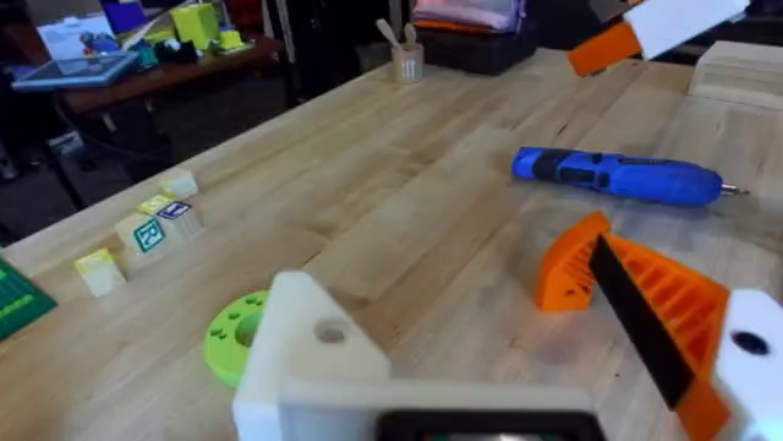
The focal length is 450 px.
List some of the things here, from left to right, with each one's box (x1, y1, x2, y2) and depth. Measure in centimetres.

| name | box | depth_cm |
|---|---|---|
| blue tablet | [11, 51, 138, 92] | 138.2 |
| wooden letter block | [75, 249, 126, 296] | 43.5 |
| wooden letter block | [115, 213, 165, 255] | 48.7 |
| wooden letter block | [157, 201, 203, 243] | 49.6 |
| wooden letter block | [159, 168, 199, 201] | 57.0 |
| yellow green box | [170, 4, 220, 50] | 152.3 |
| green plastic ring | [203, 290, 268, 388] | 36.1 |
| wooden utensil cup | [392, 43, 423, 83] | 81.8 |
| black storage bin | [418, 21, 537, 76] | 81.7 |
| blue electric screwdriver | [513, 147, 749, 206] | 45.7 |
| wooden letter block | [689, 42, 783, 110] | 66.5 |

